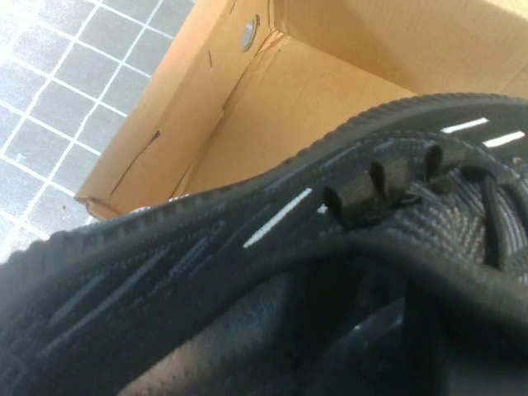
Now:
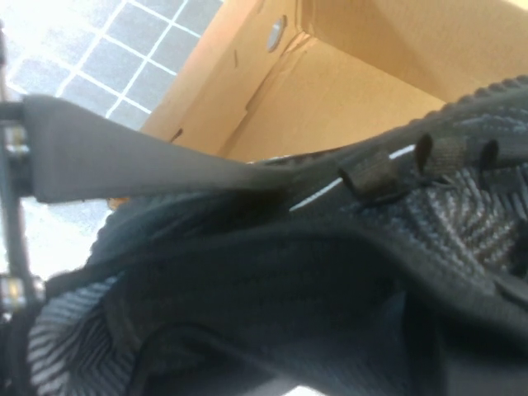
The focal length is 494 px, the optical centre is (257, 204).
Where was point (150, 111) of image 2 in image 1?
[126, 115]
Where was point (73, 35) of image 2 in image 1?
[47, 42]
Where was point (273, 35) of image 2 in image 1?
[246, 34]
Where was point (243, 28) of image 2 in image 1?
[215, 29]
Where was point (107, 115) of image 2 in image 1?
[84, 122]
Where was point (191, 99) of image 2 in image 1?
[167, 101]
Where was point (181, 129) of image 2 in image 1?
[157, 131]
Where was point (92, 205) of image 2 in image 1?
[73, 211]
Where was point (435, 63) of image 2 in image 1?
[405, 56]
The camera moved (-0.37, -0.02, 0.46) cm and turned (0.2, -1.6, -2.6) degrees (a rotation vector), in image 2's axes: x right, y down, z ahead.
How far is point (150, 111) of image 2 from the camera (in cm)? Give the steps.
Same point in image 1: (126, 115)
Lens distortion: small
Corrected for the turn = (126, 115) rotated by (-0.2, 1.6, 2.6) degrees = (145, 112)
Parallax in x = 145 - 150 = -5 px, too small to triangulate
Estimated depth ≈ 41.8 cm
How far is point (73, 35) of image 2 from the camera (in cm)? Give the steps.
Same point in image 1: (47, 42)
Lens distortion: small
Corrected for the turn = (47, 42) rotated by (-0.2, 1.6, 2.6) degrees = (71, 37)
Parallax in x = 71 - 73 = -2 px, too small to triangulate
Estimated depth ≈ 44.1 cm
